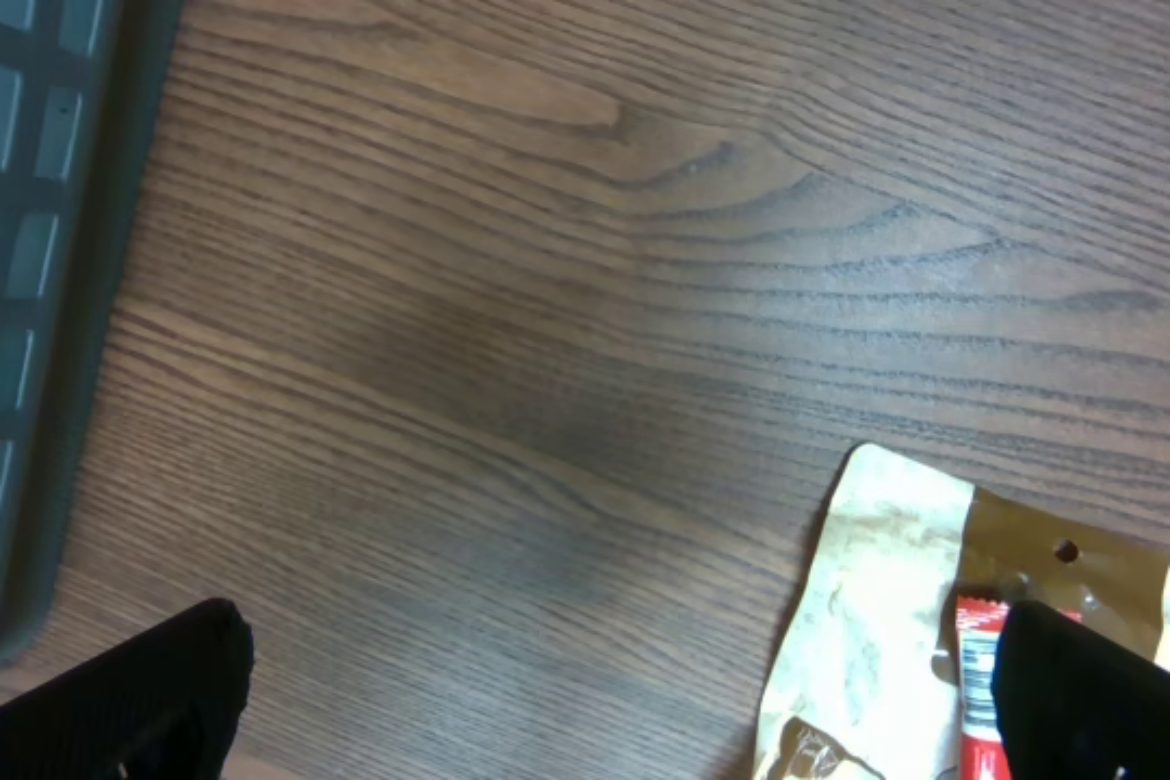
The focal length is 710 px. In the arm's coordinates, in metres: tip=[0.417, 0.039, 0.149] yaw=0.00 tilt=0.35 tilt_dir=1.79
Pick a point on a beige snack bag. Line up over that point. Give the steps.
Beige snack bag: pixel (928, 540)
Where the gripper would land: (645, 438)
Offset right in the picture ≈ 0.098 m
Offset up in the picture ≈ -0.033 m
Picture right, in the arm's axes = (cos(yaw), sin(yaw)) = (cos(0.00), sin(0.00)) = (1.000, 0.000)
Picture up, in the arm's axes = (-sin(yaw), cos(yaw)) = (0.000, 1.000)
Move = offset right * picture right + offset up * picture up = 0.098 * (1.000, 0.000) + (-0.033) * (0.000, 1.000) = (0.098, -0.033) m
New position = tip + move = (0.417, 0.039) + (0.098, -0.033) = (0.515, 0.006) m
Distance to move = sqrt(0.098^2 + (-0.033)^2) = 0.103 m
Lined up already (within 0.02 m)? 0.103 >= 0.02, so no
